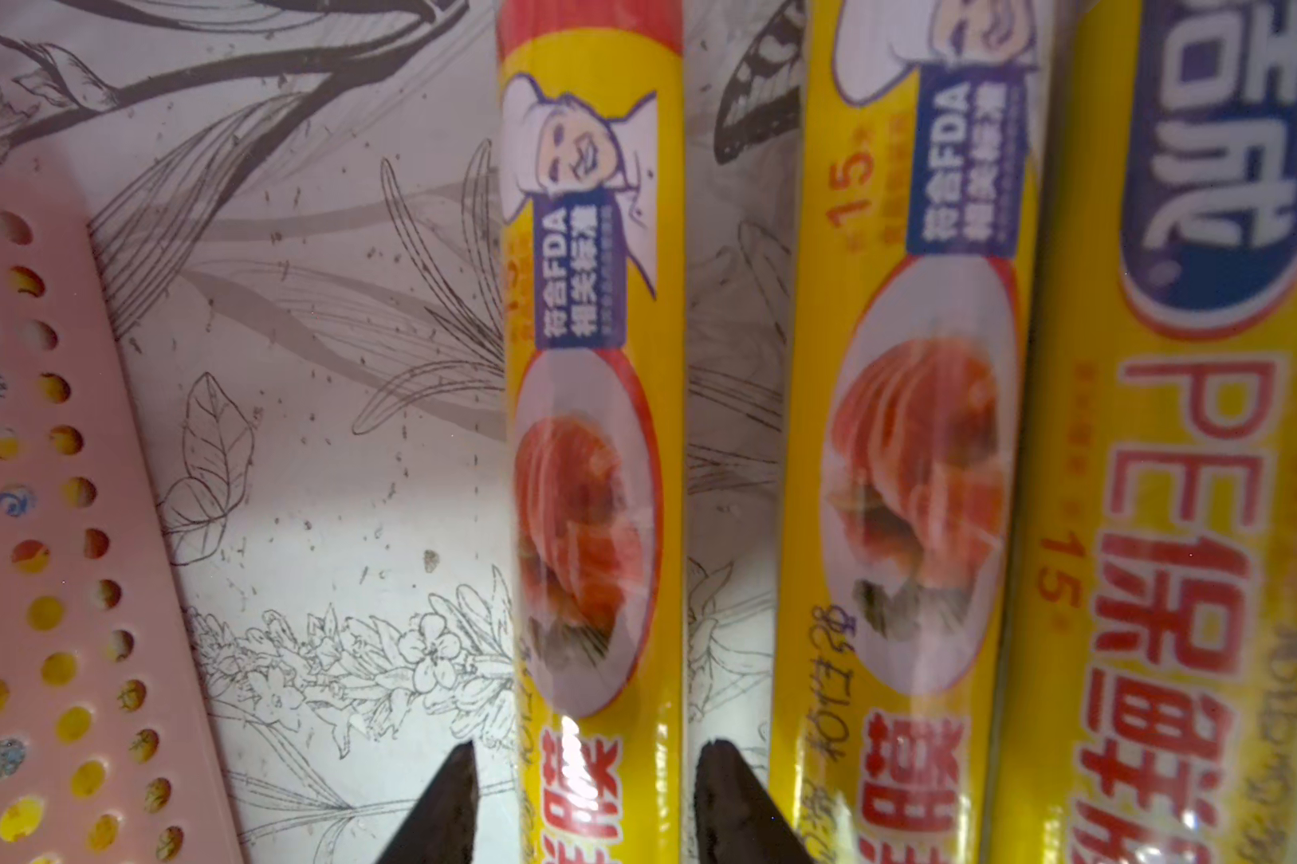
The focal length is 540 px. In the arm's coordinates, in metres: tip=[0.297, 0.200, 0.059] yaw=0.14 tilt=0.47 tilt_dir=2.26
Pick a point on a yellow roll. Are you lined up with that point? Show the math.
Yellow roll: pixel (594, 414)
Where the gripper would land: (611, 735)
Error right in the image: about -0.004 m
Error up in the image: about 0.059 m
Image right, in the arm's axes = (cos(yaw), sin(yaw)) = (cos(0.14), sin(0.14)) = (0.990, 0.140)
Image up, in the arm's axes = (-sin(yaw), cos(yaw)) = (-0.140, 0.990)
Move = error right * image right + error up * image up = -0.004 * (0.990, 0.140) + 0.059 * (-0.140, 0.990) = (-0.012, 0.058) m
New position = tip + move = (0.297, 0.200) + (-0.012, 0.058) = (0.285, 0.258) m
Length of the move = sqrt((-0.012)^2 + 0.058^2) = 0.059 m
Lined up (within 0.02 m)? 0.059 >= 0.02, so no
